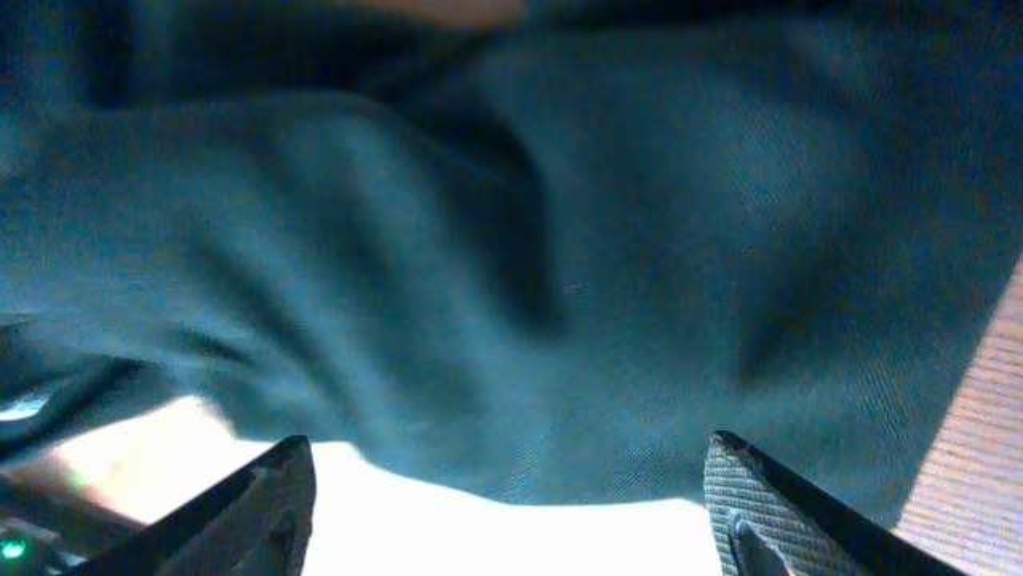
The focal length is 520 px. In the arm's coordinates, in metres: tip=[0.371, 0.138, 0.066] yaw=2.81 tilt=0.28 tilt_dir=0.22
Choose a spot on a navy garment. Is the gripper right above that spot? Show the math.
Navy garment: at (563, 242)
Going straight down, the gripper lands at: (542, 352)
Error right in the picture ~ 0.002 m
Error up in the picture ~ 0.023 m
Picture right, in the arm's axes = (cos(yaw), sin(yaw)) = (cos(2.81), sin(2.81)) = (-0.946, 0.326)
Picture up, in the arm's axes = (-sin(yaw), cos(yaw)) = (-0.326, -0.946)
Move = error right * picture right + error up * picture up = 0.002 * (-0.946, 0.326) + 0.023 * (-0.326, -0.946) = (-0.009, -0.021) m
New position = tip + move = (0.371, 0.138) + (-0.009, -0.021) = (0.362, 0.117) m
Distance to move = sqrt((-0.009)**2 + (-0.021)**2) = 0.023 m
Lined up (within 0.02 m)? 0.023 >= 0.02, so no
